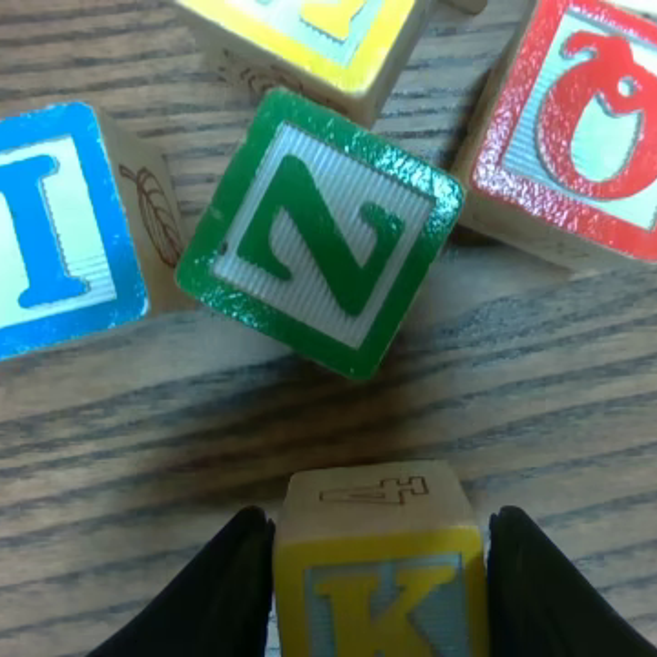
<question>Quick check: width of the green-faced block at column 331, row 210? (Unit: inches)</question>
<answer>1.2 inches.</answer>
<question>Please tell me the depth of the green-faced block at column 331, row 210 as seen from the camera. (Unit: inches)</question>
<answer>3.1 inches.</answer>
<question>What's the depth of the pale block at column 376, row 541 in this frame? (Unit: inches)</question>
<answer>3.2 inches.</answer>
